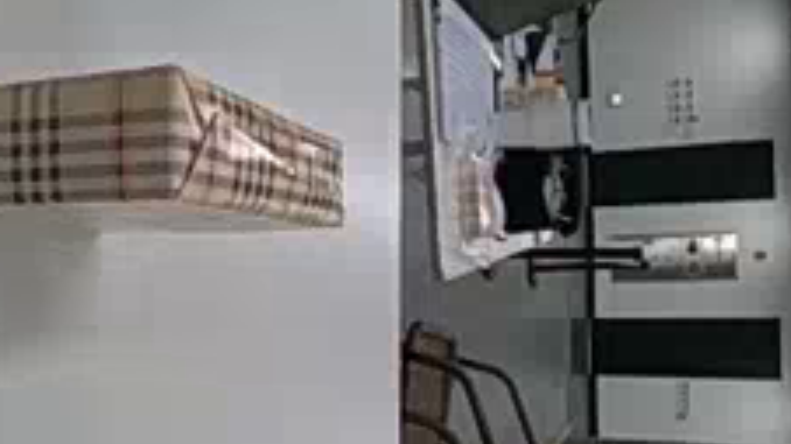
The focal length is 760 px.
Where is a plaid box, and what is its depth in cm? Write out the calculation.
Location: (33, 145)
Edge pixels: (95, 203), (100, 73)
Apparent size = sqrt((100 - 95)^2 + (203 - 73)^2) = 130 px
Physical size: about 3.0 cm
Distance from the camera = focal length * physical size / apparent size = 760 * 3.0 / 130 = 17.5 cm
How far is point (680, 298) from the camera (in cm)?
954.3
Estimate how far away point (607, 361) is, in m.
9.77
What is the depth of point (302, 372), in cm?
47.0
